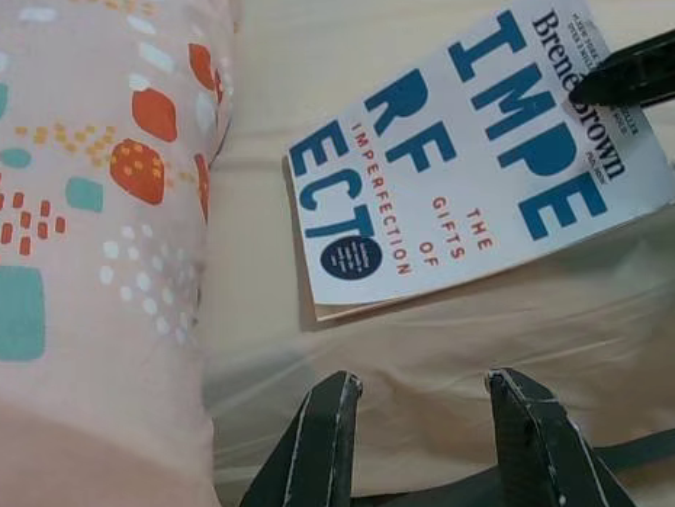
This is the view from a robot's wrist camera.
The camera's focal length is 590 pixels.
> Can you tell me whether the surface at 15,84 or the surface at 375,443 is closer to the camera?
surface at 15,84
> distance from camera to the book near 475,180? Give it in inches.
13.4
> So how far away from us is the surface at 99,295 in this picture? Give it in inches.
9.9
